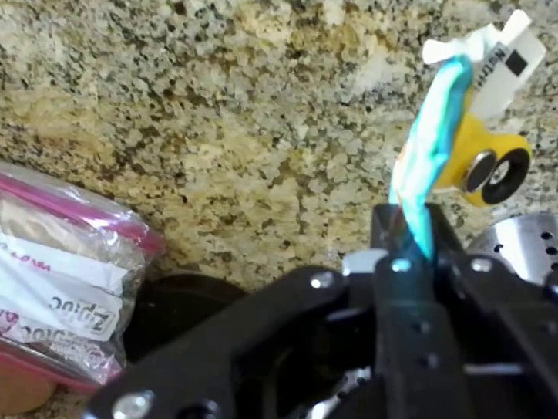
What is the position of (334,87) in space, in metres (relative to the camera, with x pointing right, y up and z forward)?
(0.037, 0.082, 0.378)

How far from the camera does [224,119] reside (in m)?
0.407

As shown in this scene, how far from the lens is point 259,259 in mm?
496

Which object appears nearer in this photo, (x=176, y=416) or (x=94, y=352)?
(x=176, y=416)

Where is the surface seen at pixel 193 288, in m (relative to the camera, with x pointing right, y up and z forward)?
(-0.075, -0.070, 0.505)

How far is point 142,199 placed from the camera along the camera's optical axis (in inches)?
18.45

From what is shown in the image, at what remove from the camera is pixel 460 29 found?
340mm

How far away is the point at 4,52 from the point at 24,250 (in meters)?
0.144

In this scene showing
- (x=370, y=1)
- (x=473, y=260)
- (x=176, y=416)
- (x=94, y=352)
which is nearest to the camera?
(x=176, y=416)

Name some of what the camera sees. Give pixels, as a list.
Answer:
- black ring [517,189]
- crumpled white-and-turquoise plastic-film packet [432,123]

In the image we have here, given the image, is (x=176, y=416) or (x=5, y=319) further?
(x=5, y=319)

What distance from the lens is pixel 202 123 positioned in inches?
16.21

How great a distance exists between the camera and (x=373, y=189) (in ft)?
1.409

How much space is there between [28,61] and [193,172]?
0.137 metres

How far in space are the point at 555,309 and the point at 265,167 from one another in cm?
33.8

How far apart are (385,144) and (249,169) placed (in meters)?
0.105

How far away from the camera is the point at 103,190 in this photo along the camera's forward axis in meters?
0.469

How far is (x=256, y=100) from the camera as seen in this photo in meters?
0.393
